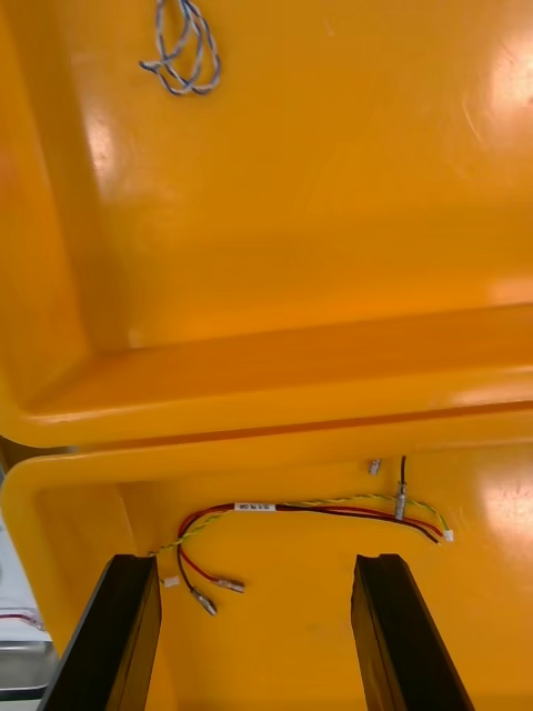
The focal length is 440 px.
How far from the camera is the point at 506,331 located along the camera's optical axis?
18.6 centimetres

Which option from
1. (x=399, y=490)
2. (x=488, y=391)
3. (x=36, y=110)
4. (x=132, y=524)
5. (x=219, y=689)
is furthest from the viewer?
(x=219, y=689)

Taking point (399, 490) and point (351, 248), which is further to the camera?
point (399, 490)

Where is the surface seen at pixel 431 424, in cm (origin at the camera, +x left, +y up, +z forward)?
(-6.5, -2.6, 16.4)

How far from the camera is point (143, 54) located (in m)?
0.19

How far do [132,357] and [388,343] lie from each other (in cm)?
12.4

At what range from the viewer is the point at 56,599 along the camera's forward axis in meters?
0.20

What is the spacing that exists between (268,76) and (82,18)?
82 mm

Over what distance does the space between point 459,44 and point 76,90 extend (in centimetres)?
16.5

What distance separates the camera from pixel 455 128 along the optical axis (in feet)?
0.62

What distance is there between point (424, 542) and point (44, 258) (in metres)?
0.26

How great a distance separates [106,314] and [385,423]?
14.7 centimetres

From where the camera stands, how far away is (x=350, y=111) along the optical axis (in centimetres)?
18.9

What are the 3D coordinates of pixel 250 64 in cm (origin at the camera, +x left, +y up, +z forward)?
(0.3, 12.4, 18.6)

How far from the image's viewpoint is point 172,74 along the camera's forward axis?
0.613 feet

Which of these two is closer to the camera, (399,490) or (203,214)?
(203,214)

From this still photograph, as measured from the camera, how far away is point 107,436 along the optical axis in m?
0.17

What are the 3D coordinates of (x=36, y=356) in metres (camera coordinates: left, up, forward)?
(0.095, 0.000, 0.187)

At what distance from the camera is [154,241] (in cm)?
21.2

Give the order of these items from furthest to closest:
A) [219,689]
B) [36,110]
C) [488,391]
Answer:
1. [219,689]
2. [36,110]
3. [488,391]

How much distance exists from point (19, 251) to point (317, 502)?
197 millimetres

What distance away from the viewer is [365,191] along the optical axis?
0.20 metres

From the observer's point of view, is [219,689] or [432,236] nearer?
[432,236]
